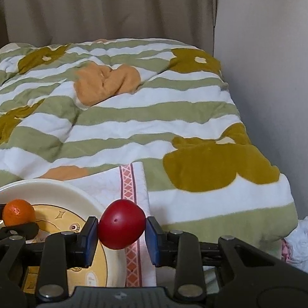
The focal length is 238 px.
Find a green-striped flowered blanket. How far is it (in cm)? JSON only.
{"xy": [116, 122], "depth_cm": 64.8}
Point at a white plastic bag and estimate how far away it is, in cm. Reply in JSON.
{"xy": [307, 244], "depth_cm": 43.2}
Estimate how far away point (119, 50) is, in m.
0.931
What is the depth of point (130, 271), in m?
0.211
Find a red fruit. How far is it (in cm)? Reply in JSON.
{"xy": [121, 225], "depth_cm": 13.4}
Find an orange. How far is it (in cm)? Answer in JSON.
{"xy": [18, 212], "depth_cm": 22.5}
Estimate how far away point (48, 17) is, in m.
1.040
